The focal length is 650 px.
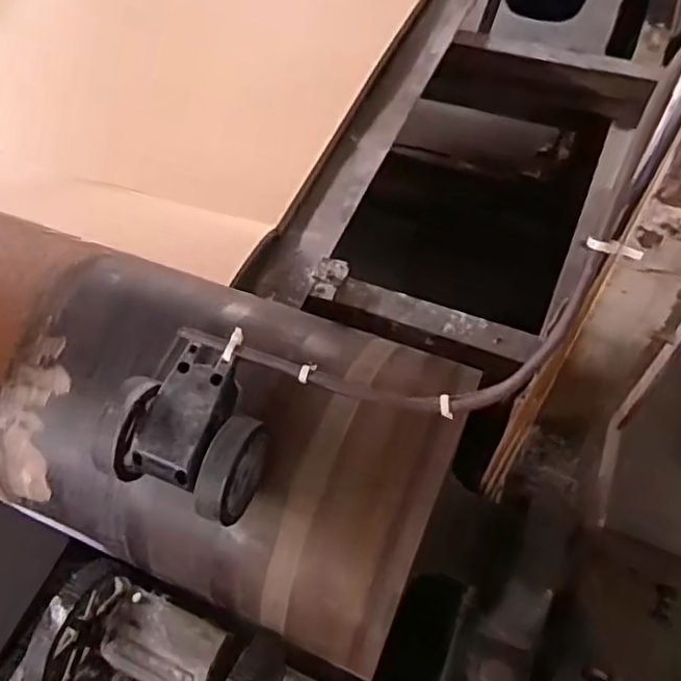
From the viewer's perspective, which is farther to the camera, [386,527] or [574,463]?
[574,463]

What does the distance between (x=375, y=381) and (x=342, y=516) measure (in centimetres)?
9.4

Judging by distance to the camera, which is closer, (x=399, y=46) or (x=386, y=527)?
(x=386, y=527)

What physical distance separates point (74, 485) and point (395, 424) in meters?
0.230

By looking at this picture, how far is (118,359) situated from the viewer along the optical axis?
444mm

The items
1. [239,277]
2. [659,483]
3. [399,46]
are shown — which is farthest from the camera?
[399,46]

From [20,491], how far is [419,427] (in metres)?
0.297

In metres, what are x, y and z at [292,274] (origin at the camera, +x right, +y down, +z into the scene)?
(-0.062, -0.082, 0.830)

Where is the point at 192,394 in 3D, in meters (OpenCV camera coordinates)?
(-0.086, 0.032, 0.374)

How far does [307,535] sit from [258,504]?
37 millimetres

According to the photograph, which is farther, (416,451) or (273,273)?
(273,273)

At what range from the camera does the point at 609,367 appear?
0.510 metres

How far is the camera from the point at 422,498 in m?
0.385

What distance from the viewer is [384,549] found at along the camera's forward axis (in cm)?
38.5

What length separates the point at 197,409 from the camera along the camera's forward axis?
1.209ft

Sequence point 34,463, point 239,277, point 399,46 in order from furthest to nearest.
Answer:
point 399,46 → point 239,277 → point 34,463

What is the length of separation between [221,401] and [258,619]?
16.3 cm

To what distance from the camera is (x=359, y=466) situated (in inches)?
15.62

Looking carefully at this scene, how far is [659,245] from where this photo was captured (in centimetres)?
40.5

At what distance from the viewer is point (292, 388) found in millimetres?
429

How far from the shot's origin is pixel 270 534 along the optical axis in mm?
403

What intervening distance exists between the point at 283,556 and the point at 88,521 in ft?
0.502

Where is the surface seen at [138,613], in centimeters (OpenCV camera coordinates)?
(-14.1, 19.2, 44.3)
